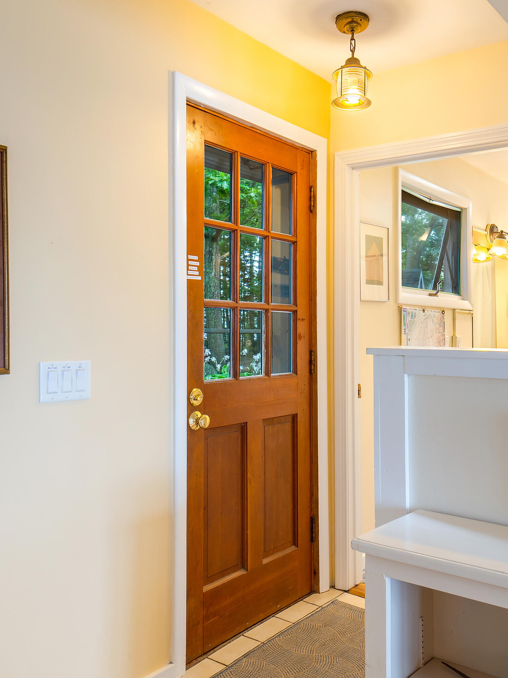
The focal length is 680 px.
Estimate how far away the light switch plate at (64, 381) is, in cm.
196.9
